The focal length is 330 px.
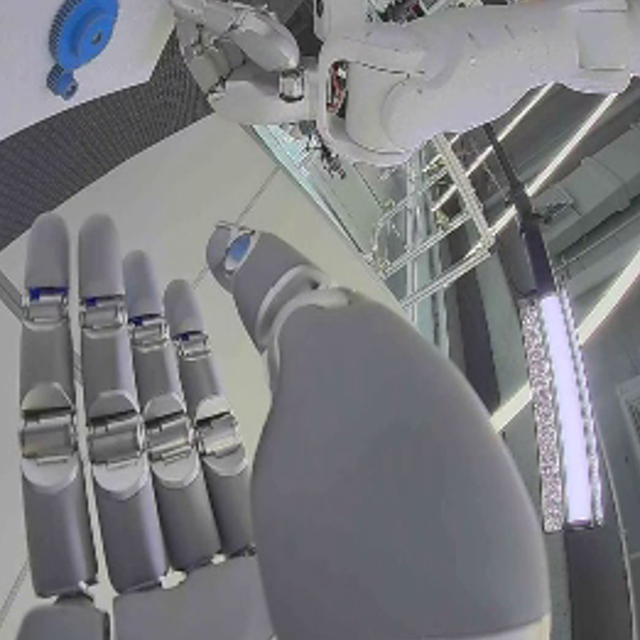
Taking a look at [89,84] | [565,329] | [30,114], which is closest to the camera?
[30,114]

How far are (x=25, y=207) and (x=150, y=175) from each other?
3.378 feet

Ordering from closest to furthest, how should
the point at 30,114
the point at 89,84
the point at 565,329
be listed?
1. the point at 30,114
2. the point at 89,84
3. the point at 565,329

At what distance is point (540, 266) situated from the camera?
2.091 feet

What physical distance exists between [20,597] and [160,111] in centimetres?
125.4

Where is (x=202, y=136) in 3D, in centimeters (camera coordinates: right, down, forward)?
(-48.9, -64.4, 130.2)

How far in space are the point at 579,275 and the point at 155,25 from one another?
11.612 ft

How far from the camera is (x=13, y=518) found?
0.72 metres

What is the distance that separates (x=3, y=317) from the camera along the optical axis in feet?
2.76

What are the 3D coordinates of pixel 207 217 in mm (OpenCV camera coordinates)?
(-463, -351, 1318)

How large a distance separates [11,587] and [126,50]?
4.208ft

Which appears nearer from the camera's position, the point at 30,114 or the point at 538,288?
the point at 30,114

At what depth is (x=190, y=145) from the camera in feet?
4.18

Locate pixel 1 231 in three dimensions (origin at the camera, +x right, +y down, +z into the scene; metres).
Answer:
(-0.350, -0.090, 0.259)

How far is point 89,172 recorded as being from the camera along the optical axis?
39.0 cm

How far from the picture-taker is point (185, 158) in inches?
49.81

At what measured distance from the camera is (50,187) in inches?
12.27

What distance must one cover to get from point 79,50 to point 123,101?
176 mm

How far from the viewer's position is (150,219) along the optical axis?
1.20 m

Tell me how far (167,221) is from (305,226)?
1.907 feet

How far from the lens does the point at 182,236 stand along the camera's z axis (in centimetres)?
127.0

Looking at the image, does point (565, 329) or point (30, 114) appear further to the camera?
point (565, 329)

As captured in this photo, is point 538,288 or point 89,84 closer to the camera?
point 89,84
